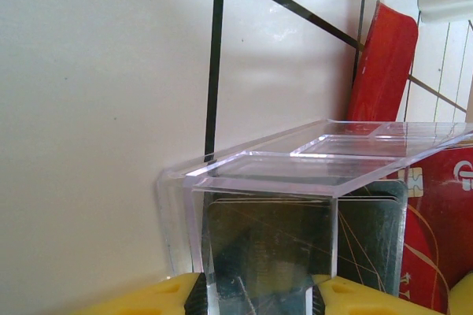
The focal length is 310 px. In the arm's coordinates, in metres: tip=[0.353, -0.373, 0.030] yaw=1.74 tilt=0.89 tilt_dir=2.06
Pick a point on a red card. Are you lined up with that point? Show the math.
Red card: at (455, 209)
Where the gripper would land if lowered straight down: (255, 286)
Gap right in the picture ≈ 0.054 m
Gap up in the picture ≈ 0.019 m
Picture right, in the arm's axes = (cos(yaw), sin(yaw)) = (cos(1.74), sin(1.74)) = (-0.168, 0.986)
Picture up, in the arm's axes = (-sin(yaw), cos(yaw)) = (-0.986, -0.168)
Move = gap right × picture right + gap up × picture up = 0.054 × (-0.168, 0.986) + 0.019 × (-0.986, -0.168) = (-0.028, 0.050) m
Target = tip + move = (0.353, -0.373) + (-0.028, 0.050) = (0.325, -0.323) m
Distance to move = √((-0.028)² + 0.050²) = 0.057 m
Lined up (within 0.02 m)? 0.057 ≥ 0.02, so no
